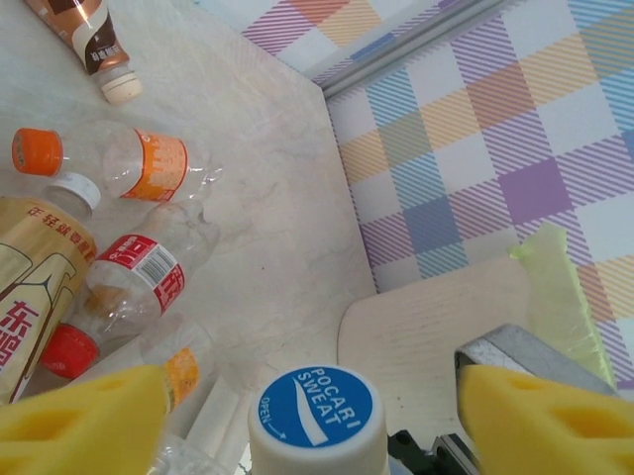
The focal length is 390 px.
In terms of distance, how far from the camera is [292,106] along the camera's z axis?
0.656 meters

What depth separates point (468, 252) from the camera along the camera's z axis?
0.680 meters

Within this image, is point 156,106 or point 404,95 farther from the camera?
point 404,95

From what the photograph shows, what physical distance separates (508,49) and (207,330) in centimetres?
65.4

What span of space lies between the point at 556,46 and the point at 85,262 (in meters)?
0.724

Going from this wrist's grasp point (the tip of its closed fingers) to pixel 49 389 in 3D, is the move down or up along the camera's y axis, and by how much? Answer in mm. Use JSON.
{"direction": "down", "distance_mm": 62}

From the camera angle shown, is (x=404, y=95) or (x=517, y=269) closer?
(x=517, y=269)

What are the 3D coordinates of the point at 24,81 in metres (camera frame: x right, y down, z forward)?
(-0.218, -0.119, 0.292)

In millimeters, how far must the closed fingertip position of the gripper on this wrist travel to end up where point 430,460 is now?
116

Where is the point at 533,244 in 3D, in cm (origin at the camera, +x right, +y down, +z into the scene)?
(26.1, 0.7, 45.3)

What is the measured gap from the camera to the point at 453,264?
27.24 inches

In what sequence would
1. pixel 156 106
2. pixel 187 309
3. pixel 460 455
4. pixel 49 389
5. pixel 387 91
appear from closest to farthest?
pixel 460 455
pixel 49 389
pixel 187 309
pixel 156 106
pixel 387 91

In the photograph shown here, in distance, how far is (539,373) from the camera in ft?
0.371

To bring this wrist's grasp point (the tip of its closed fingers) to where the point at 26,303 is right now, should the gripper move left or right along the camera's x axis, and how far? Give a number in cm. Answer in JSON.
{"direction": "left", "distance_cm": 14.6}

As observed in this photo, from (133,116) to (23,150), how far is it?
0.138 metres

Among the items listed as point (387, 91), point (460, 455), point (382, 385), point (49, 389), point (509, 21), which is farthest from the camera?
point (387, 91)

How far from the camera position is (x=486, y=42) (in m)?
0.666

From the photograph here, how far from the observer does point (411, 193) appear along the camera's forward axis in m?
0.735

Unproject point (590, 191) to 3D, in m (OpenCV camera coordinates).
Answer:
(0.426, -0.072, 0.587)

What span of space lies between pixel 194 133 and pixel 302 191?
206 mm

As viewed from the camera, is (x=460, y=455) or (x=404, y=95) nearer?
(x=460, y=455)

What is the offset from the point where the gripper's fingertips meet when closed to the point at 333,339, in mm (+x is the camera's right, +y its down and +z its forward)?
(30, 106, 451)

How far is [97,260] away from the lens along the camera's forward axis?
258mm

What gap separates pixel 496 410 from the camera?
7.6cm

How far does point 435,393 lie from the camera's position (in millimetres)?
449

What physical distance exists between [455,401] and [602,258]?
346mm

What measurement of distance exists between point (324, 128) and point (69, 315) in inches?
23.43
